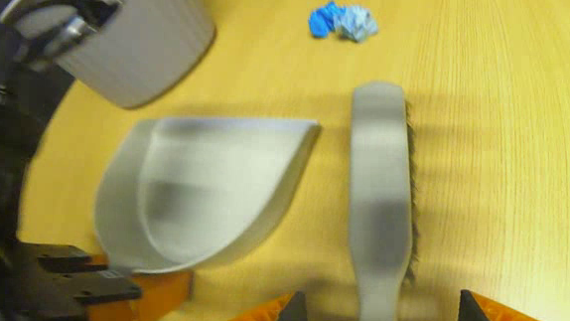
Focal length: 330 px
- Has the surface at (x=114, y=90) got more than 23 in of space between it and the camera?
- No
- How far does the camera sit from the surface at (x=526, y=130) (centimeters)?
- 18.3 cm
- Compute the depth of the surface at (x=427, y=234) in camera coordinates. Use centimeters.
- 18.0 cm
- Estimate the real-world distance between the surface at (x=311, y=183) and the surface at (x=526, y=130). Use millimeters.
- 169 mm
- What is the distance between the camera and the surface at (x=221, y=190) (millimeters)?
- 256 mm
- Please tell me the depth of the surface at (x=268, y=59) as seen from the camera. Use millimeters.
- 320 mm
